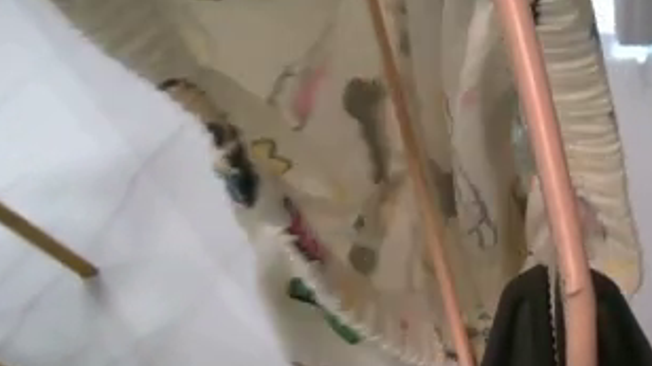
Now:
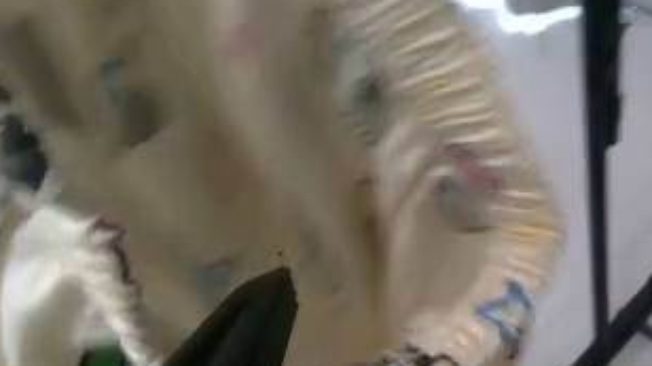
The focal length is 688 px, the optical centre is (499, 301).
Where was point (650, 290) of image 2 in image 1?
out of view
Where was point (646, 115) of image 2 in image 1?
out of view
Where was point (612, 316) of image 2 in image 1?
out of view
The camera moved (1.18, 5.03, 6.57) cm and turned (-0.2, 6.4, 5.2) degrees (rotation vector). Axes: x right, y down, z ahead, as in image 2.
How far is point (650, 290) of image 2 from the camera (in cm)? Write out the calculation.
Match in image 1: out of view, so can't triangulate
Estimated depth ≈ 114.6 cm
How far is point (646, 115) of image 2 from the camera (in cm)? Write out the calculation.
Match in image 1: out of view, so can't triangulate
Estimated depth ≈ 141.8 cm
